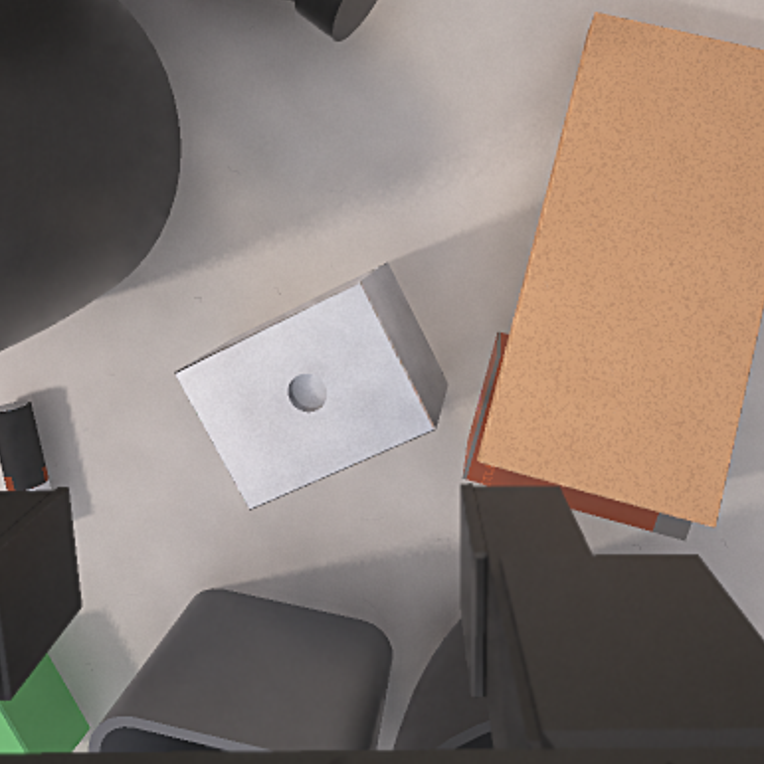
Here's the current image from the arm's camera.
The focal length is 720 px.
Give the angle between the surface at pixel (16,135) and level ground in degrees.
89

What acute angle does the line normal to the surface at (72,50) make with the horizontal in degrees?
3

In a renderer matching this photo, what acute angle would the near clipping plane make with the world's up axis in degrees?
72

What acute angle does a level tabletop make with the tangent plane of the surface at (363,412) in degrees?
0

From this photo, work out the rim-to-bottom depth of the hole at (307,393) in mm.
4

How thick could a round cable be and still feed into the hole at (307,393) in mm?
11

